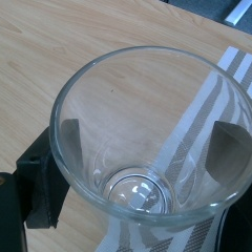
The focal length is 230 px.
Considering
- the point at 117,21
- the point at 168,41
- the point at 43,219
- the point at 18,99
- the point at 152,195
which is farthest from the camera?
the point at 117,21

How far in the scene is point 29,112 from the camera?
0.843ft

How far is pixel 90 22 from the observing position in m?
0.350

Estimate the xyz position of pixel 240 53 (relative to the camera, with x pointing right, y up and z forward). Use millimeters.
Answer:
(161, 103, 322)

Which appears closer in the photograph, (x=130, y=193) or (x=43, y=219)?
(x=43, y=219)

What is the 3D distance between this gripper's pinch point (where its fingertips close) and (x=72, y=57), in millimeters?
233

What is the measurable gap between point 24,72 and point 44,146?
0.810ft

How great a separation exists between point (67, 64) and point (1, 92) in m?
0.089

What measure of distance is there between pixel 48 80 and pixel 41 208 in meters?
0.236

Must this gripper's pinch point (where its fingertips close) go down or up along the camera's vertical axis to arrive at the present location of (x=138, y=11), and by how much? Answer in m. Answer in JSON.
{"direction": "up", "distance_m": 0.194}

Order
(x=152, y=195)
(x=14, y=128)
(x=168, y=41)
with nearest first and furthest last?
(x=152, y=195), (x=14, y=128), (x=168, y=41)

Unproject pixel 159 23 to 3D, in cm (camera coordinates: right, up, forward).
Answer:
(5.1, 15.9, 35.4)

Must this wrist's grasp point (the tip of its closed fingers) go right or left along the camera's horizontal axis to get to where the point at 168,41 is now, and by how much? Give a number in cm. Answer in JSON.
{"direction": "right", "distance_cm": 5.5}

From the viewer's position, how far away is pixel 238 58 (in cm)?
31.6

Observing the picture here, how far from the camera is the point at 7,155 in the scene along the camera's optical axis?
0.228 m

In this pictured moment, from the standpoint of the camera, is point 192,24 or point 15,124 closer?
point 15,124

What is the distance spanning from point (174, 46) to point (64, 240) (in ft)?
0.910

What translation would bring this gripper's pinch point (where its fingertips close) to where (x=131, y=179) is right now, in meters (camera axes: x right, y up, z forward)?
(-0.002, -0.035, 0.066)

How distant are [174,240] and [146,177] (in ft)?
0.209

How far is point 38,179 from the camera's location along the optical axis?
0.071 m

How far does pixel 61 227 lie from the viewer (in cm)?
19.4

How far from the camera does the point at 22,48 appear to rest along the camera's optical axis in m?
0.314

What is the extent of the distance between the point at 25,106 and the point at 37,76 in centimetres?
4.9

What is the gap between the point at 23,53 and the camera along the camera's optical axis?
31.0cm

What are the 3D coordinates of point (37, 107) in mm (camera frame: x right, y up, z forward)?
(-102, 21, 261)

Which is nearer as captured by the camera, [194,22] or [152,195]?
[152,195]

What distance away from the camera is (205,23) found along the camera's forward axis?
1.172 feet
